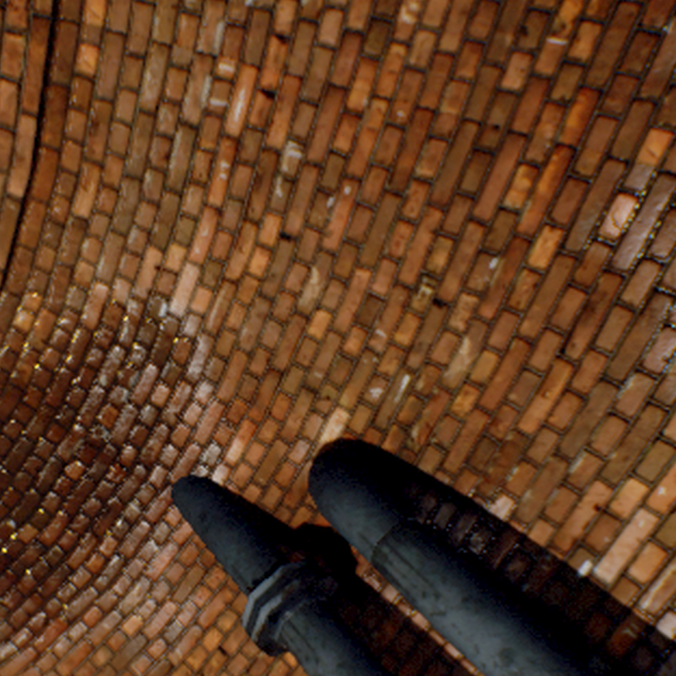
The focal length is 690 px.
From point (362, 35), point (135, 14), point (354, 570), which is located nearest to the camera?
point (135, 14)

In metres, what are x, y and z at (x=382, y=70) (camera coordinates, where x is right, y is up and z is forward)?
(0.14, 1.05, 3.09)

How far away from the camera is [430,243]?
323cm

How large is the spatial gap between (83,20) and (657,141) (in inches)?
85.6

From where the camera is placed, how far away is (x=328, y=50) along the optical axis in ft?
10.1

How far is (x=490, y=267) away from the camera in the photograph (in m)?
3.17

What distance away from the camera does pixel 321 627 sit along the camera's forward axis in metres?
2.78

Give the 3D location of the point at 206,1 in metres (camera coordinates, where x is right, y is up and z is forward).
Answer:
(-0.55, 1.31, 2.92)

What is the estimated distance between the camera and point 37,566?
11.0ft

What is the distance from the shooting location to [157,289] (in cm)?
326

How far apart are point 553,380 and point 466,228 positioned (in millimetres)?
725

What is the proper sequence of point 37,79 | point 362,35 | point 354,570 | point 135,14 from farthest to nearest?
point 354,570 → point 362,35 → point 135,14 → point 37,79

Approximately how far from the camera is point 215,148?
3.13 metres

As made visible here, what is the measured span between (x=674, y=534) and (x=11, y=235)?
2.86 meters

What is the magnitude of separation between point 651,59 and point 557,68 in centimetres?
29

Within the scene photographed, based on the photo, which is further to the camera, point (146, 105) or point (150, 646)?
point (150, 646)

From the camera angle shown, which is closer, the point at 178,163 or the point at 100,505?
the point at 178,163

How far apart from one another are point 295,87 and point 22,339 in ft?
5.37

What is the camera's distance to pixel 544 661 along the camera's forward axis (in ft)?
7.55

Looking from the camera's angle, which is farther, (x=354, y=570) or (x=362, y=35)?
(x=354, y=570)

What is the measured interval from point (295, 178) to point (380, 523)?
154cm

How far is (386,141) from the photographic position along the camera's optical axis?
3.16 metres

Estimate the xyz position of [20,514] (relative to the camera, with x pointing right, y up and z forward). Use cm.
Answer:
(-166, -92, 330)
